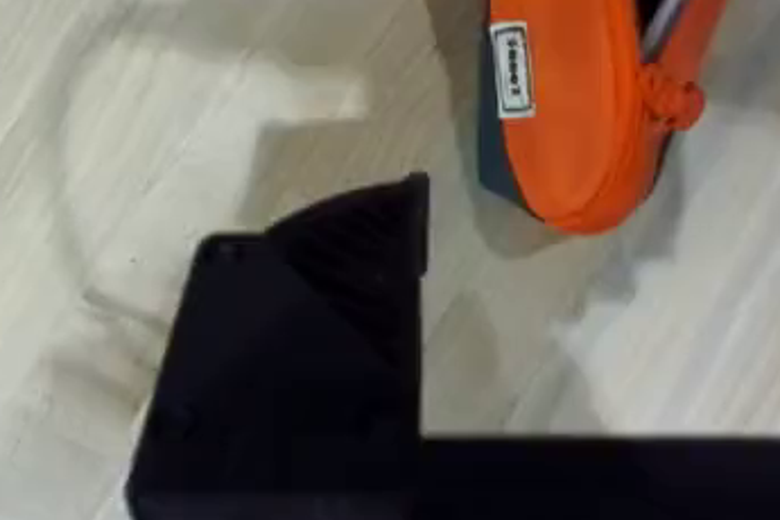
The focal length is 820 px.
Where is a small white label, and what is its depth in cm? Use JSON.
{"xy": [509, 32], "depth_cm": 32.6}
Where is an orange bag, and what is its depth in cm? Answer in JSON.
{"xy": [588, 55], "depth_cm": 29.7}
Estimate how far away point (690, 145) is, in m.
0.378
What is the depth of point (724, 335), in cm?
38.4
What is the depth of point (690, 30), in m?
0.290
